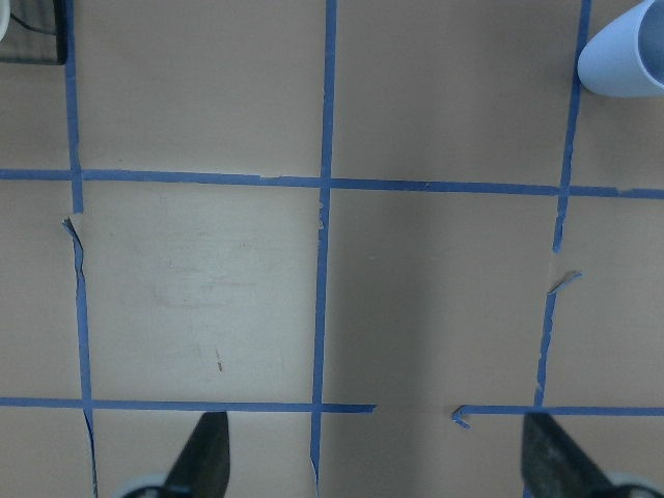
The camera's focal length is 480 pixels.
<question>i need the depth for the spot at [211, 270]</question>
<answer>around 49 cm</answer>
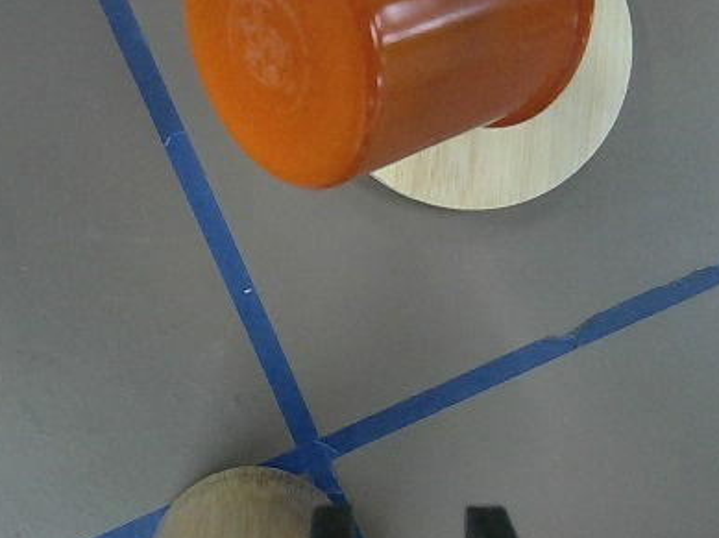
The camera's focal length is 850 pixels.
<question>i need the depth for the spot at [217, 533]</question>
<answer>around 28 cm</answer>
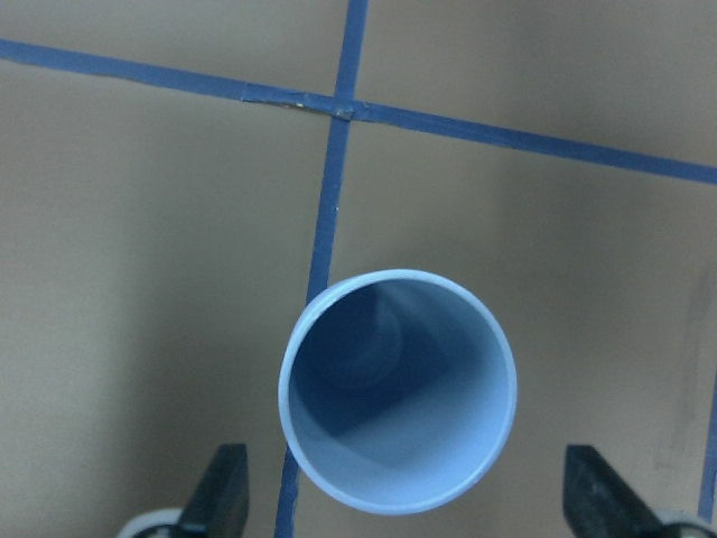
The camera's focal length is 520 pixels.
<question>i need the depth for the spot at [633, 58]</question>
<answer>around 30 cm</answer>
